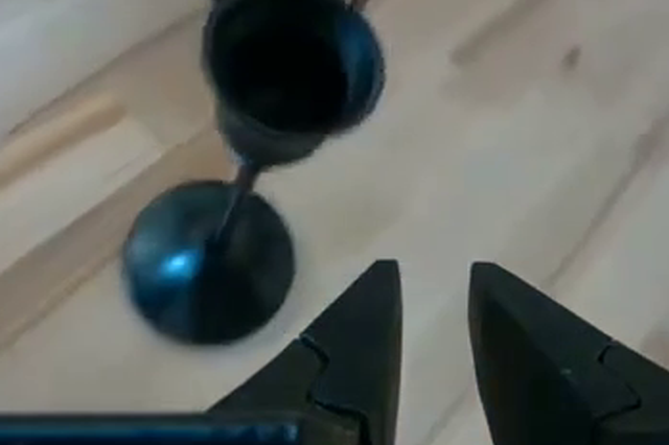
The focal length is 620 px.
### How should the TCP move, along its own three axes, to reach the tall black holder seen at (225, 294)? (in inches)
2.7 to the left, 2.4 down and 4.0 forward

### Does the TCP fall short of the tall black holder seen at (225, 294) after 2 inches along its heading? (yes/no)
yes

